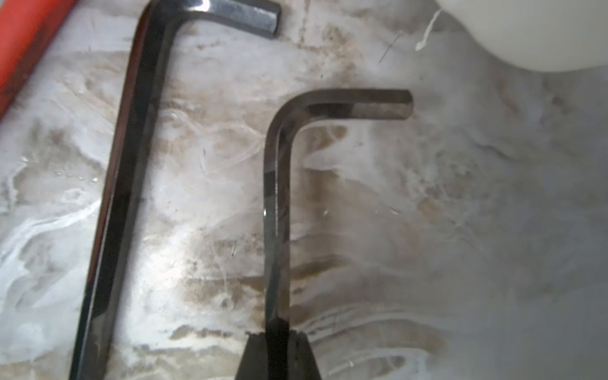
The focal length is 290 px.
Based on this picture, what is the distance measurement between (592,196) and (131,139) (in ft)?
0.604

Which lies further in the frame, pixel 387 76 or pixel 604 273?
pixel 604 273

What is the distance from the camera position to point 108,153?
0.339ft

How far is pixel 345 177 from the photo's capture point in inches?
4.55

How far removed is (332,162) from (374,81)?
0.107 feet

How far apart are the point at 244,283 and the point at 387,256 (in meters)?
0.060

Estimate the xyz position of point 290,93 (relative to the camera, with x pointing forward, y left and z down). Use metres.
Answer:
(0.109, 0.006, -0.035)

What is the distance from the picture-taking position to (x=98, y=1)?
0.317 feet

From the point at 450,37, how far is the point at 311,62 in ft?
0.178

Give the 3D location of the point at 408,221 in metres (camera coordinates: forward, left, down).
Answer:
(0.121, -0.042, 0.012)

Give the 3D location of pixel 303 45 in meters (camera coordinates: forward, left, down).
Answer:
(0.108, 0.001, -0.051)

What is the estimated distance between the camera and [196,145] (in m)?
0.107

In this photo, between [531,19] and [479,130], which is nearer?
[531,19]

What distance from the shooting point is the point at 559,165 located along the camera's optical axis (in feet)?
0.413

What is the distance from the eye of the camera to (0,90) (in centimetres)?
8.8

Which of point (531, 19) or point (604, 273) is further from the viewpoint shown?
point (604, 273)

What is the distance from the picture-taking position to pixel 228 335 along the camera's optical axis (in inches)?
4.59

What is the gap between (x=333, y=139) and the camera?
0.113m

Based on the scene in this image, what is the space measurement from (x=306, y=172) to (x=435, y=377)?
101 mm

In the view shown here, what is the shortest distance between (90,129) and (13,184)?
0.036 meters

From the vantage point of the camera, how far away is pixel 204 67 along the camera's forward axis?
0.341ft
